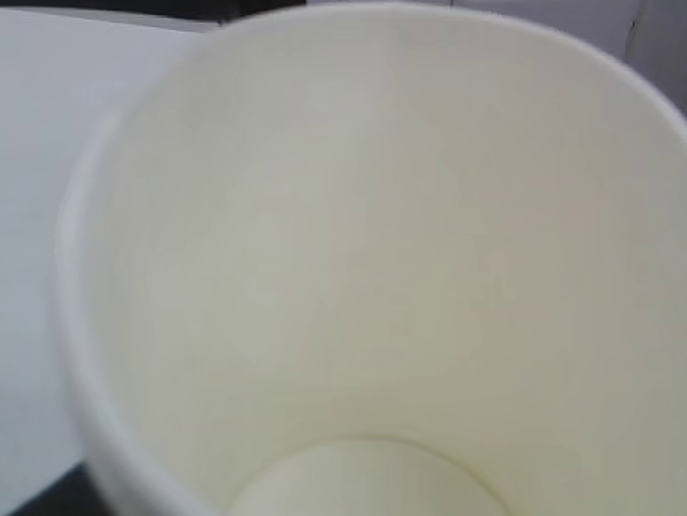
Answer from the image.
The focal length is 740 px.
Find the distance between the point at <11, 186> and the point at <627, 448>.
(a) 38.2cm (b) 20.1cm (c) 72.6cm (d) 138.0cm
a
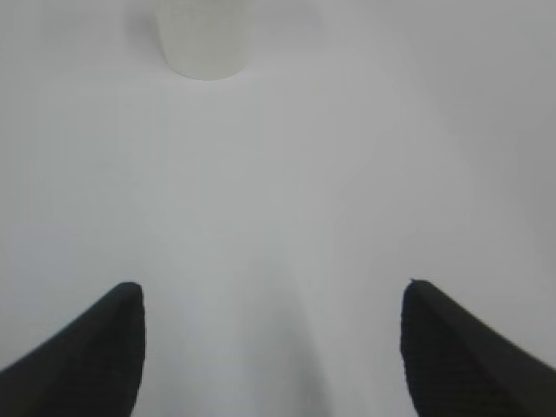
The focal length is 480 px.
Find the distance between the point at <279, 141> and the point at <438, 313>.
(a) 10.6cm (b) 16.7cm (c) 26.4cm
b
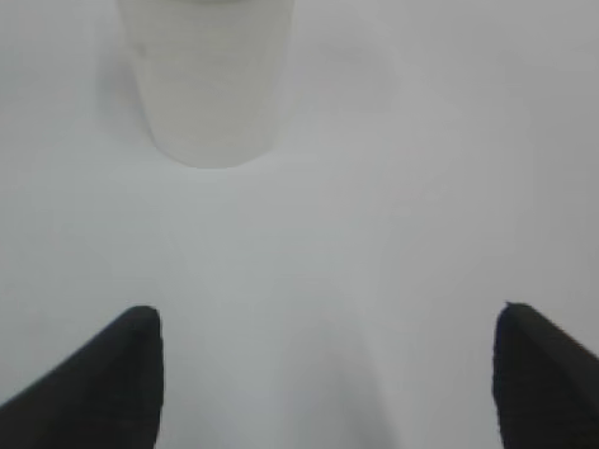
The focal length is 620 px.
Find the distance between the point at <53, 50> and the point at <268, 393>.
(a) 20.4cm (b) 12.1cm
a
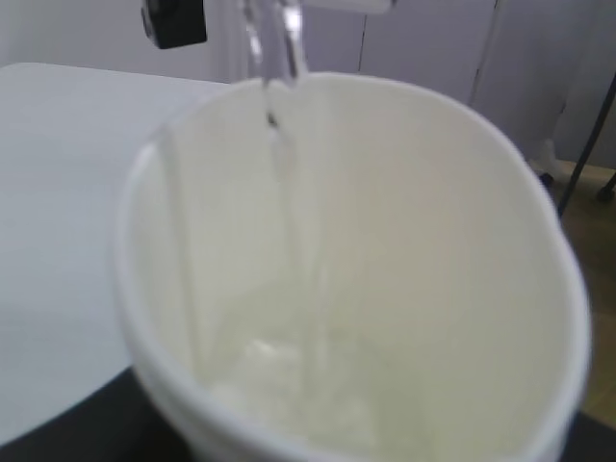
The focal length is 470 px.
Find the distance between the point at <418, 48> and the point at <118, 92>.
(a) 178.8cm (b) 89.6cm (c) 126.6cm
c
